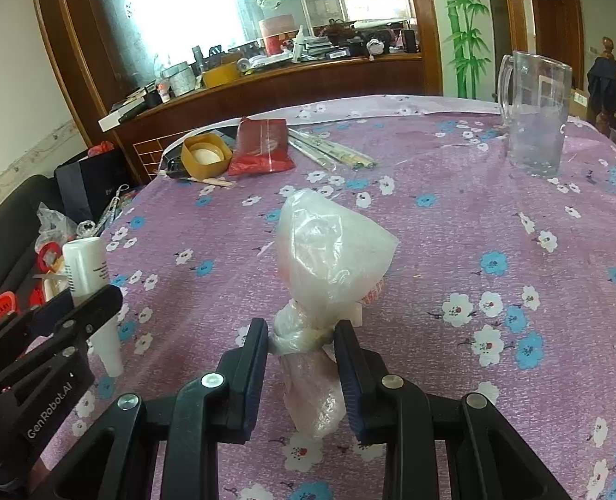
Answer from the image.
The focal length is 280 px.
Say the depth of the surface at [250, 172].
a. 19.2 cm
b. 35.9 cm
b.
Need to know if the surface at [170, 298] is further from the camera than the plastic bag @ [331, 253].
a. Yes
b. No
a.
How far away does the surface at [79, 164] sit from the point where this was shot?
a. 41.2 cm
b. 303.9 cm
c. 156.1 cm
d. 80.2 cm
d.
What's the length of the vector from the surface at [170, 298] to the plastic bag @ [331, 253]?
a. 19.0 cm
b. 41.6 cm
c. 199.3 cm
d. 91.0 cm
a.
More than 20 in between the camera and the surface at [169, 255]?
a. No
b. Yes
a.
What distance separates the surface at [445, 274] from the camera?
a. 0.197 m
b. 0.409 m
a.
